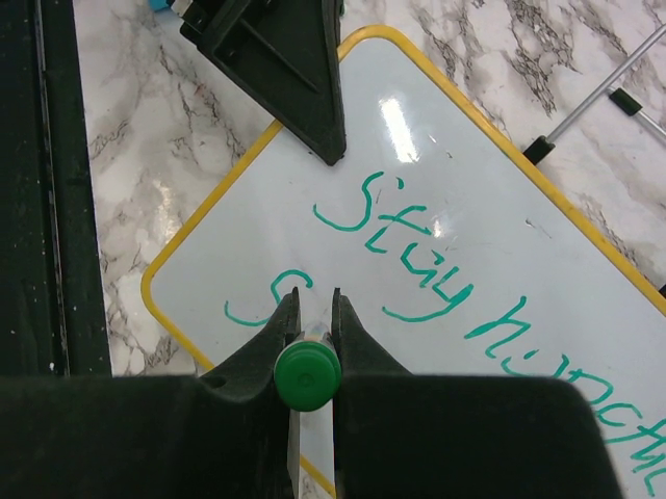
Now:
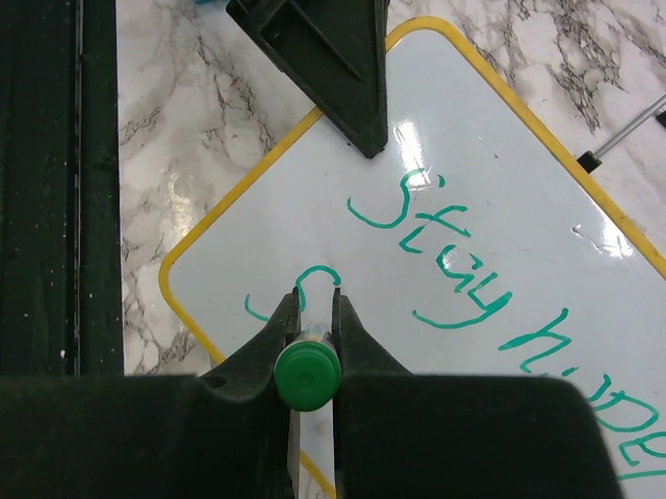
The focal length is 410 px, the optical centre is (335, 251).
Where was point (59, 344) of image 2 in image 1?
[48, 357]
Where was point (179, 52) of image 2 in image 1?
[142, 63]
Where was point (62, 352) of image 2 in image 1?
[52, 365]
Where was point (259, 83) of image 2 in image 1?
[223, 89]
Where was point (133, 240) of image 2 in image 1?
[111, 252]
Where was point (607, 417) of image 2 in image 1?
hidden
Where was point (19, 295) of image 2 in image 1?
[4, 313]
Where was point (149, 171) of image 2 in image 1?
[121, 183]
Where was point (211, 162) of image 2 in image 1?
[181, 170]
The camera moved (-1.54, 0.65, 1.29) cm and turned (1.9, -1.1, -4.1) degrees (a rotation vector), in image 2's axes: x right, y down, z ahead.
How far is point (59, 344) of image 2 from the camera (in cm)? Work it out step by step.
Match in image 1: (48, 357)
Lens distortion: small
Corrected for the turn = (48, 357) rotated by (-1.9, 1.1, 4.1) degrees = (50, 350)
Shift in x = 50 - 59 = -9 px, too small to triangulate
Depth ≈ 26.2 cm
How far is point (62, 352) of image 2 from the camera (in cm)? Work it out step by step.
Match in image 1: (52, 365)
Lens distortion: small
Corrected for the turn = (52, 365) rotated by (-1.9, 1.1, 4.1) degrees = (53, 358)
Shift in x = 53 - 62 = -9 px, too small to triangulate
Depth ≈ 26.1 cm
